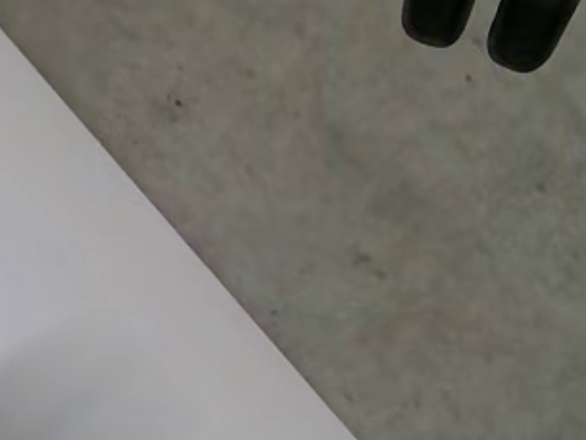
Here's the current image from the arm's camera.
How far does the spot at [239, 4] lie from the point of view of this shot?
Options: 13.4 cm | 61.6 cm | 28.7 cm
61.6 cm
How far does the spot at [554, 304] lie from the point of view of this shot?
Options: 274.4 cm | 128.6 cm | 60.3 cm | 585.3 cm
60.3 cm
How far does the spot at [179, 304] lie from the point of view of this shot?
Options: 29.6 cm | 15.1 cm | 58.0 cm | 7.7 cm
58.0 cm
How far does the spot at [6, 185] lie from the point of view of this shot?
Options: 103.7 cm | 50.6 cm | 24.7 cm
50.6 cm
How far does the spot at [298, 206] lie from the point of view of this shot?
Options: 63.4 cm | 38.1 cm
63.4 cm
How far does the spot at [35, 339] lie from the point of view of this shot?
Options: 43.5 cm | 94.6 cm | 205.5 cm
43.5 cm
